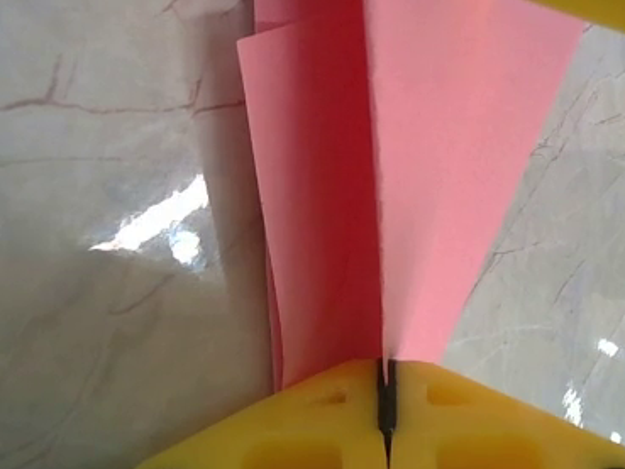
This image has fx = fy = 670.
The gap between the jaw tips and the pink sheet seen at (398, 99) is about 4.2 centimeters.
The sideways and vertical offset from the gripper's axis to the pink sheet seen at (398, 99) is 0.1 centimeters right and 3.9 centimeters up.
